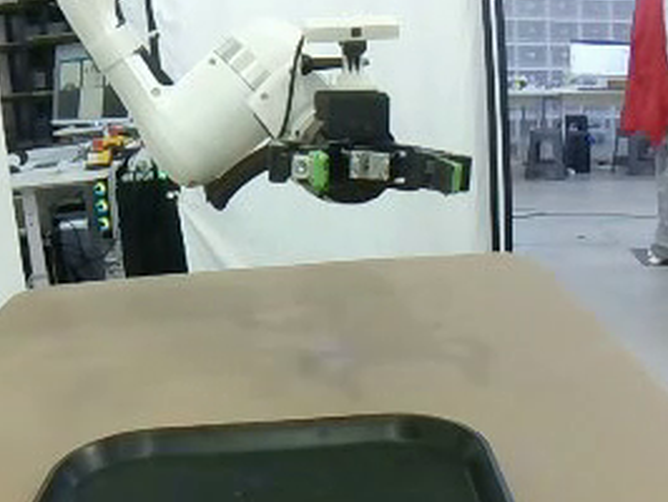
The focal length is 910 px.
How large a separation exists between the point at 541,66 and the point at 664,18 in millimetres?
2256

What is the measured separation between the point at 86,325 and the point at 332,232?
1.584 m

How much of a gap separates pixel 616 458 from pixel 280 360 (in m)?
0.293

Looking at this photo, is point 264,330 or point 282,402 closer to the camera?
point 282,402

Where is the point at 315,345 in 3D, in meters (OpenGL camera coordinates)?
(-0.015, -0.078, -0.744)

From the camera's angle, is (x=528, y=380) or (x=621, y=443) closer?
(x=621, y=443)

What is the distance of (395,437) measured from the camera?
55.5 centimetres

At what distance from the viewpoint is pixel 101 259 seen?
10.303ft

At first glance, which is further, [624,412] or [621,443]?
[624,412]

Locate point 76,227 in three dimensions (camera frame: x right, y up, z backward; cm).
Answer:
(-92.5, 9.9, -315.7)

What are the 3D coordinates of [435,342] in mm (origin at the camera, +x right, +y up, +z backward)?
(84, -75, -738)

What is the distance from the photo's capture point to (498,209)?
2452 millimetres

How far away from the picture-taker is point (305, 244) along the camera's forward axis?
239.4 centimetres

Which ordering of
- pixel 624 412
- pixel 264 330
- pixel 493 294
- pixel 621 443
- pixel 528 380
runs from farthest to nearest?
pixel 493 294 > pixel 264 330 > pixel 528 380 > pixel 624 412 > pixel 621 443

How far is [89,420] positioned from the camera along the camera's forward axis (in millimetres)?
616

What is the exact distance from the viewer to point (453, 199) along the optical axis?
2.411 meters

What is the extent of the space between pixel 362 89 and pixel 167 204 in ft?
6.063

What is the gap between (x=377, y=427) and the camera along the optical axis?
22.02 inches

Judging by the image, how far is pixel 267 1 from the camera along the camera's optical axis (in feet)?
7.379

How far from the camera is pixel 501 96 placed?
2391 mm

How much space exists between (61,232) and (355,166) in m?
2.633

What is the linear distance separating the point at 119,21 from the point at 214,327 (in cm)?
29.0

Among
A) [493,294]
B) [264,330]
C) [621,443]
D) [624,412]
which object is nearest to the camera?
[621,443]
